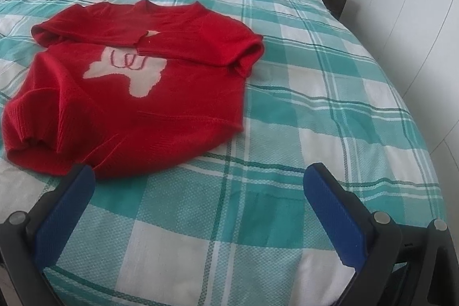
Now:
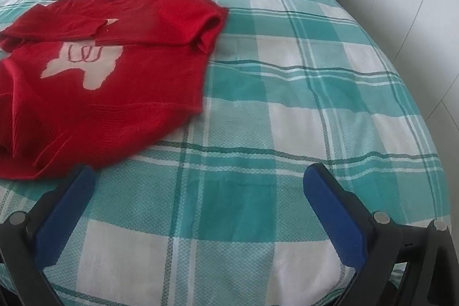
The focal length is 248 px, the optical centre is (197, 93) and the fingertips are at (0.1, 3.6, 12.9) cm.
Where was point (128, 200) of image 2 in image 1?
[174, 204]
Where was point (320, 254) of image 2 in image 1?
[337, 262]
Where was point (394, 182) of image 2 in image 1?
[401, 205]
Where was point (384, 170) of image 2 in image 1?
[393, 194]
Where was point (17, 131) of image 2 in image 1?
[64, 128]
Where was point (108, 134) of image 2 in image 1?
[159, 141]
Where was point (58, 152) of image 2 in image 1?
[111, 153]
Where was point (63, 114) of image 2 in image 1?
[112, 117]
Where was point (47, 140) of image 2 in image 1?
[97, 141]
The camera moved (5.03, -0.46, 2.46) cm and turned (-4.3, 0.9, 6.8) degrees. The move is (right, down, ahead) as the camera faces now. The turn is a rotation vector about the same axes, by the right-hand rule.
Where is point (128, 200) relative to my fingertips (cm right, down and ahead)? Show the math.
Match in image 1: (174, 204)
Lens distortion: too large to triangulate
Depth ≈ 20.8 cm
Right of the camera ≈ -6.4 cm
Down from the camera ≈ 9.9 cm
Offset = (right, down, depth) − fingertips = (-6.4, 9.9, 20.8) − (0.1, 3.6, 12.9) = (-6.5, 6.3, 7.9) cm
Would closing now pinch that exact spot? no
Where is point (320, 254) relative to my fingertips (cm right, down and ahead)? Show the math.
Match in image 1: (337, 262)
Lens distortion: too large to triangulate
Depth ≈ 17.4 cm
Right of the camera ≈ 11.5 cm
Down from the camera ≈ 15.1 cm
Offset = (right, down, depth) − fingertips = (11.5, 15.1, 17.4) − (0.1, 3.6, 12.9) = (11.4, 11.5, 4.5) cm
Would closing now pinch that exact spot? no
